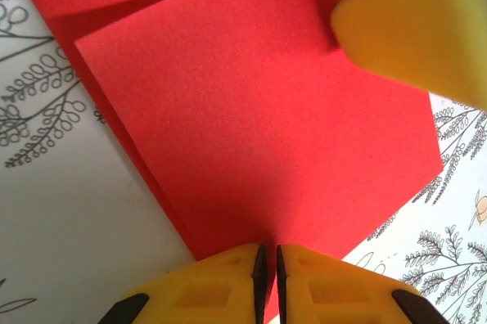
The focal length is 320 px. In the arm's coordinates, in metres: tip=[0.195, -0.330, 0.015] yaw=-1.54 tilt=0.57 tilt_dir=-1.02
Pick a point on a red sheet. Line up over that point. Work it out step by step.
Red sheet: pixel (258, 137)
Spot straight below the gripper: (270, 257)
Gap right in the image ~ -0.004 m
Gap up in the image ~ 0.036 m
Image right, in the arm's axes = (cos(yaw), sin(yaw)) = (cos(-1.54), sin(-1.54)) = (0.031, -1.000)
Image up, in the arm's axes = (-sin(yaw), cos(yaw)) = (1.000, 0.031)
Move = gap right * image right + gap up * image up = -0.004 * (0.031, -1.000) + 0.036 * (1.000, 0.031) = (0.036, 0.005) m
Goal = tip + move = (0.195, -0.330) + (0.036, 0.005) = (0.231, -0.325) m
Distance to move = sqrt(0.036**2 + 0.005**2) = 0.036 m
Already lined up (within 0.02 m)? 0.036 >= 0.02, so no
